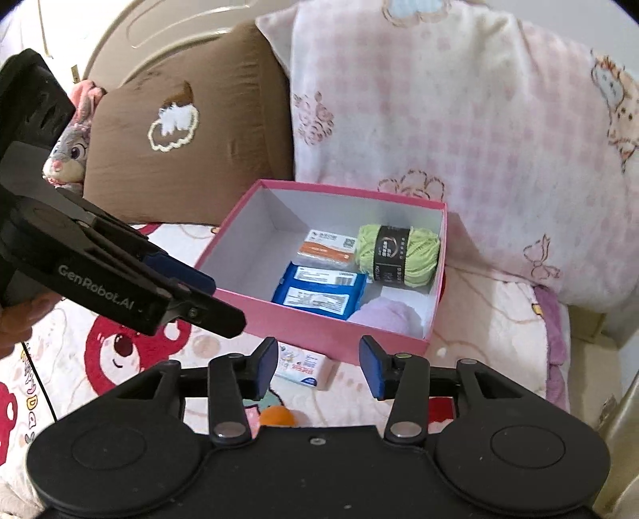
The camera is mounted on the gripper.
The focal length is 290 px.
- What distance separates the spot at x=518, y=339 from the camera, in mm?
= 311
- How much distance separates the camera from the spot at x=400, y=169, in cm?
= 34.9
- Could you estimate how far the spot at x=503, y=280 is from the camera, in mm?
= 371
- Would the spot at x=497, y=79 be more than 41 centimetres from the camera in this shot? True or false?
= false
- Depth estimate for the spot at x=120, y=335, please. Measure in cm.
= 41.1
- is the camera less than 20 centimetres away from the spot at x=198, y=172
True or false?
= false
